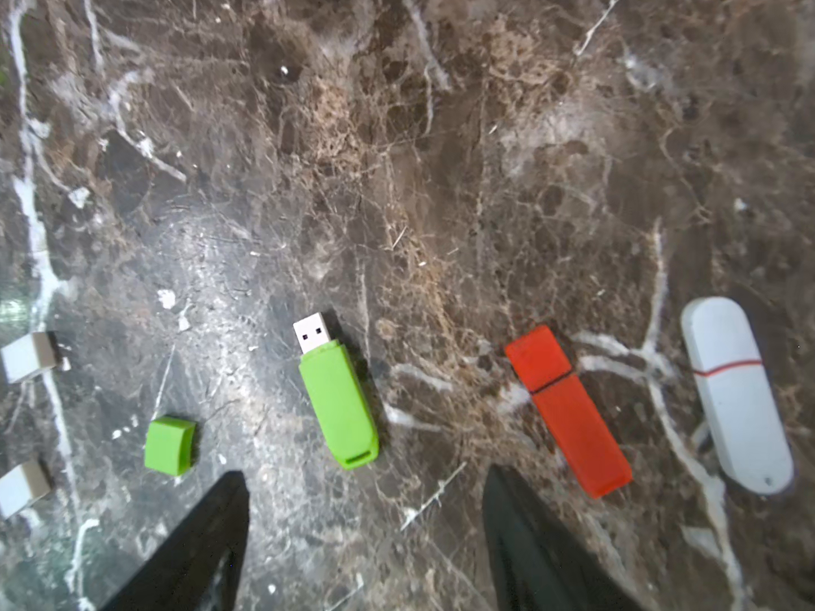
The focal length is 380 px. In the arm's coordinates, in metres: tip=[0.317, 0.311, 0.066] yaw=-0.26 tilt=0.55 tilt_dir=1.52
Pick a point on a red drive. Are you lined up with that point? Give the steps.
Red drive: at (586, 442)
Spot straight below the gripper: (388, 421)
Error right in the picture ≈ 0.068 m
Error up in the picture ≈ 0.000 m
Picture right, in the arm's axes = (cos(yaw), sin(yaw)) = (cos(-0.26), sin(-0.26)) = (0.966, -0.257)
Picture up, in the arm's axes = (-sin(yaw), cos(yaw)) = (0.257, 0.966)
Move = error right × picture right + error up × picture up = 0.068 × (0.966, -0.257) + 0.000 × (0.257, 0.966) = (0.066, -0.017) m
Target = tip + move = (0.317, 0.311) + (0.066, -0.017) = (0.383, 0.294) m
Length of the move = √(0.066² + (-0.017)²) = 0.068 m
Lined up (within 0.02 m)? 0.068 ≥ 0.02, so no
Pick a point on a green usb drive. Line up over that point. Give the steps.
Green usb drive: at (338, 400)
Spot straight below the gripper: (388, 421)
Error right in the picture ≈ -0.019 m
Error up in the picture ≈ 0.009 m
Picture right, in the arm's axes = (cos(yaw), sin(yaw)) = (cos(-0.26), sin(-0.26)) = (0.966, -0.257)
Picture up, in the arm's axes = (-sin(yaw), cos(yaw)) = (0.257, 0.966)
Move = error right × picture right + error up × picture up = -0.019 × (0.966, -0.257) + 0.009 × (0.257, 0.966) = (-0.016, 0.014) m
Target = tip + move = (0.317, 0.311) + (-0.016, 0.014) = (0.301, 0.325) m
Length of the move = √((-0.016)² + 0.014²) = 0.021 m
Lined up before the move (within 0.02 m)? 0.021 ≥ 0.02, so no
